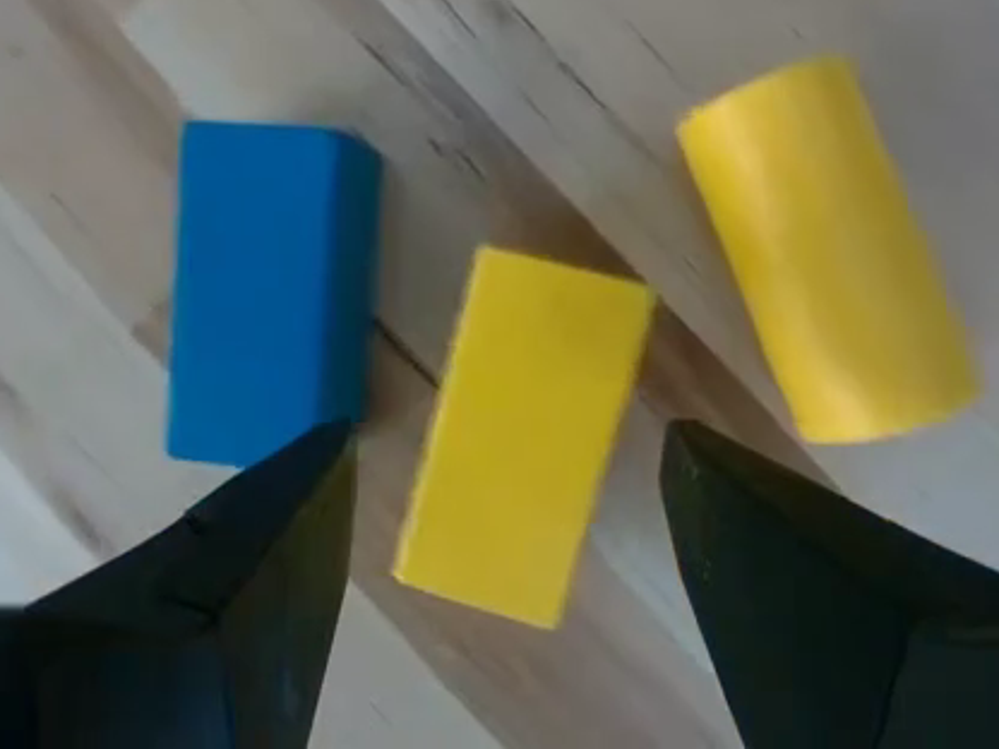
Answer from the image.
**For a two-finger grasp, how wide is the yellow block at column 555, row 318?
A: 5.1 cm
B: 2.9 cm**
B: 2.9 cm

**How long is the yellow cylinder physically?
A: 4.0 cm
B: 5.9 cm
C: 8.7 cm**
B: 5.9 cm

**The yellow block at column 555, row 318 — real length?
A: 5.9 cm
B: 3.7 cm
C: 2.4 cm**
A: 5.9 cm

